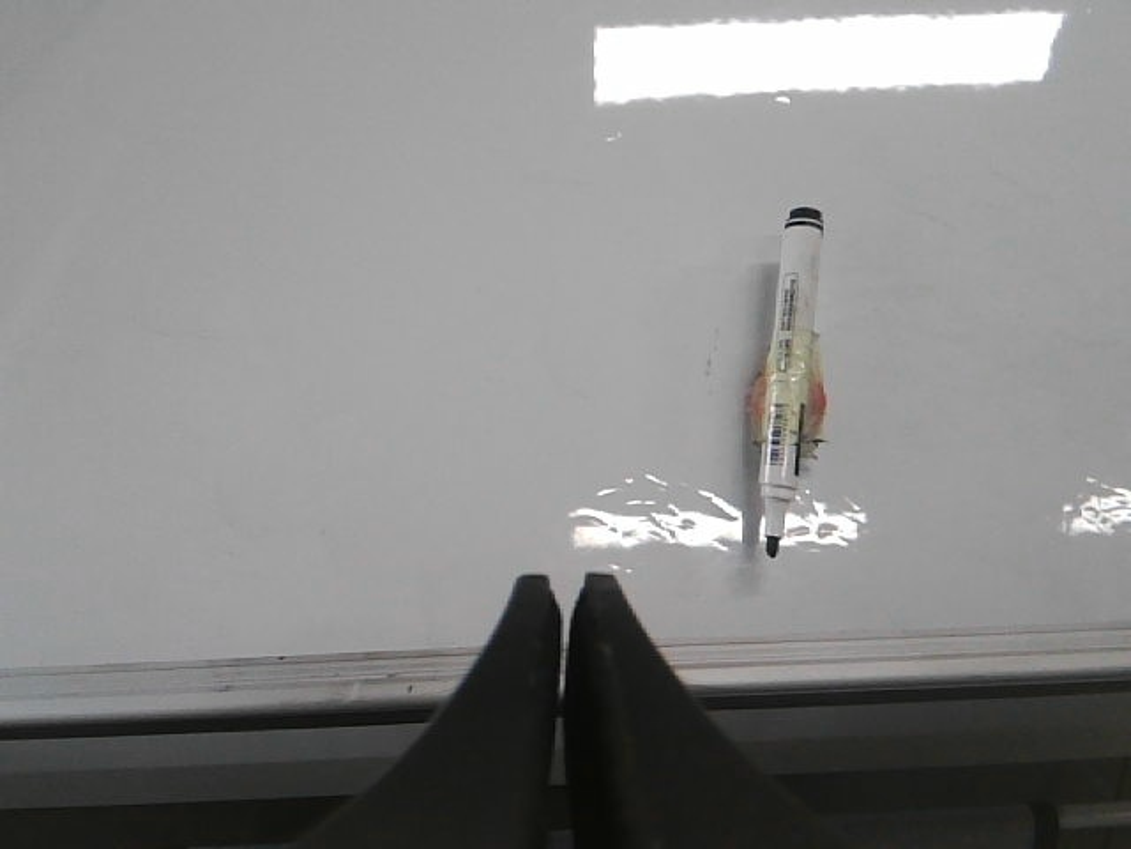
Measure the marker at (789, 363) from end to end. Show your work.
Real span ≈ 13.8 cm
Opposite edges: (767, 554), (808, 208)
Apparent span = √((808 - 767)² + (554 - 208)²) = 348 px
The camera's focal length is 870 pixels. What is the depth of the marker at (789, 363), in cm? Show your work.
Distance from the camera = focal length · real span / apparent span = 870 · 13.8 / 348 = 34.5 cm
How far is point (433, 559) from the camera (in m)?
0.334
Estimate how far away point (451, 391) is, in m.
0.349
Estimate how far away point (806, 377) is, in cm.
33.7
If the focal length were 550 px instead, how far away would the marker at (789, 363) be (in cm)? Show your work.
Distance from the camera = focal length · real span / apparent span = 550 · 13.8 / 348 = 21.8 cm
